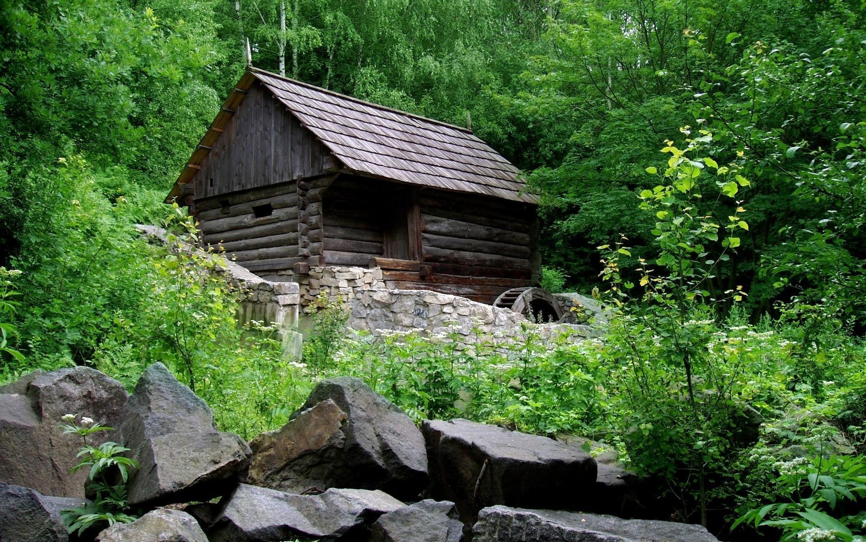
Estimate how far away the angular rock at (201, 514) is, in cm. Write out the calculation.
Endpoints: (187, 505), (209, 526)
Physical span ≈ 15.8 cm
Span in pixels = √((209 − 187)² + (526 − 505)²) = 30 px
Focal length ≈ 670 px
Distance = focal length × physical span / span in pixels = 670 × 15.8 / 30 = 352.9 cm
